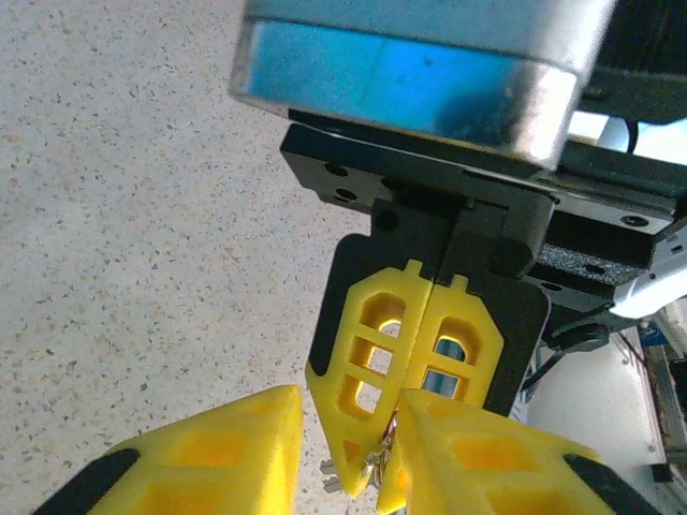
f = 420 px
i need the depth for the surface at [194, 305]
Roughly 26.2 cm from the viewpoint.

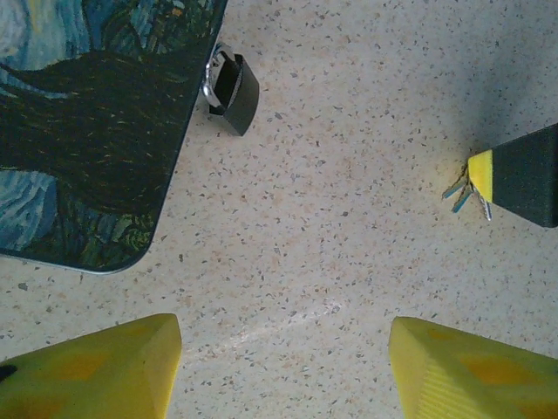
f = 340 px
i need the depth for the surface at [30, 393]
Roughly 5.8 cm from the viewpoint.

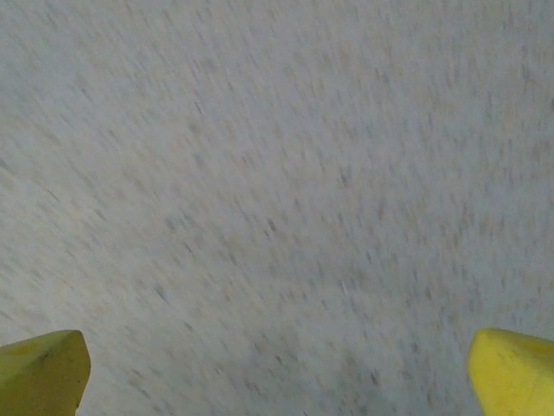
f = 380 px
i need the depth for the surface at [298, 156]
Roughly 19.6 cm from the viewpoint.

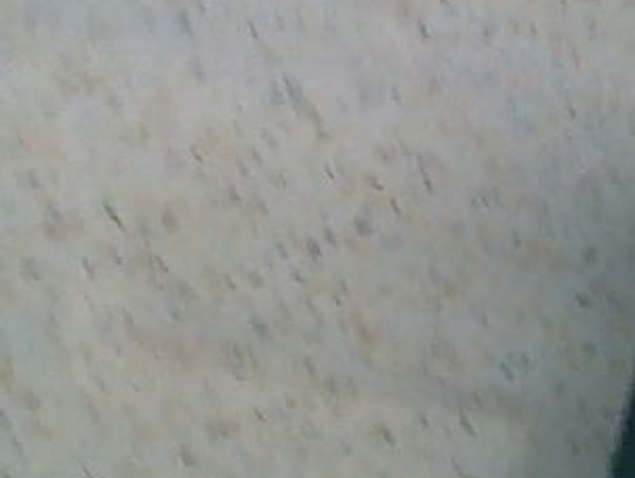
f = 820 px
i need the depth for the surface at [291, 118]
Roughly 19.7 cm from the viewpoint.

